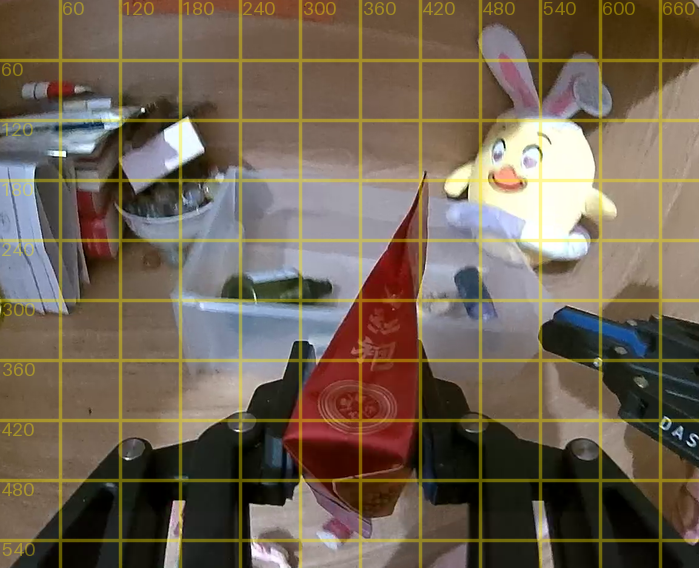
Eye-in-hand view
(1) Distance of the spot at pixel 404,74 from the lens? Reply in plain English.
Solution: It's about 35.3 cm away.
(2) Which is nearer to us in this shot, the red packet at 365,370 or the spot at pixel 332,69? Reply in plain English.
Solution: The red packet at 365,370, I think.
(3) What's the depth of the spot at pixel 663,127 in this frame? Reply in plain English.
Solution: Estimated at 26.4 cm.
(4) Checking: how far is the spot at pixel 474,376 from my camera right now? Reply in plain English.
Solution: Around 27.2 cm.
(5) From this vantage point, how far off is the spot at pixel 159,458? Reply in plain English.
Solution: I'd say 7.0 cm.
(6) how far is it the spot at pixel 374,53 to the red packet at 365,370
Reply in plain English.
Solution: Close to 35.5 cm.
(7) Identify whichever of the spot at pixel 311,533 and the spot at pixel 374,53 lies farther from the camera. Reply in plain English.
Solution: That would be the spot at pixel 374,53.
